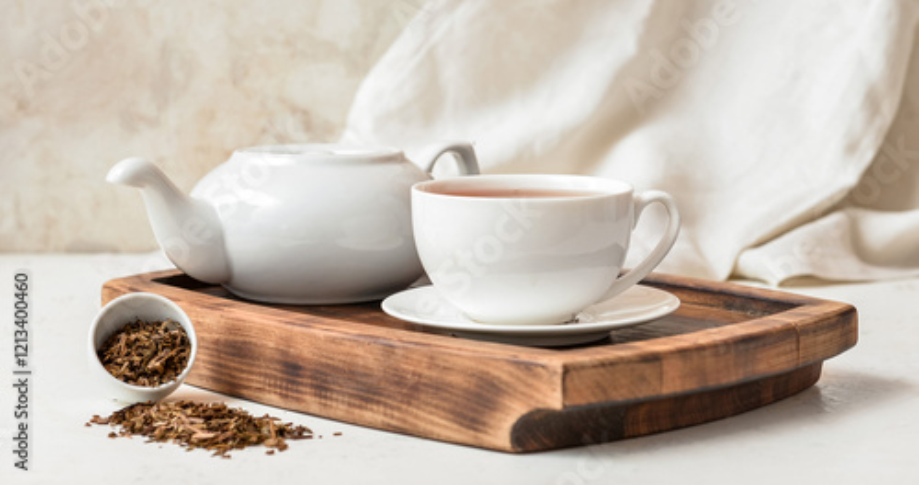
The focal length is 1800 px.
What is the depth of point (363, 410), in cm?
87.5
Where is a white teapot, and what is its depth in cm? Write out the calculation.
Position in the image: (294, 221)
Edges: (151, 221), (475, 173)
Size in the image = sqrt((475 - 151)^2 + (221 - 173)^2) = 328 px
True size: about 18.1 cm
Distance = focal length * true size / size in the image = 1800 * 18.1 / 328 = 99.3 cm
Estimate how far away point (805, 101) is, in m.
1.41
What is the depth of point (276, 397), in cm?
90.9
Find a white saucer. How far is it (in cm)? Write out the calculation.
Position in the image: (537, 337)
Edges: (390, 315), (677, 307)
Size in the image = sqrt((677 - 390)^2 + (315 - 307)^2) = 287 px
True size: about 14.8 cm
Distance = focal length * true size / size in the image = 1800 * 14.8 / 287 = 92.8 cm
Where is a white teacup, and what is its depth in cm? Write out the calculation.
Position in the image: (532, 243)
Edges: (416, 245), (675, 239)
Size in the image = sqrt((675 - 416)^2 + (245 - 239)^2) = 259 px
True size: about 12.9 cm
Distance = focal length * true size / size in the image = 1800 * 12.9 / 259 = 89.7 cm
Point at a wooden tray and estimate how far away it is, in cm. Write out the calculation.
Position in the image: (506, 375)
Edges: (103, 298), (848, 348)
Size in the image = sqrt((848 - 103)^2 + (348 - 298)^2) = 747 px
True size: about 35.8 cm
Distance = focal length * true size / size in the image = 1800 * 35.8 / 747 = 86.3 cm
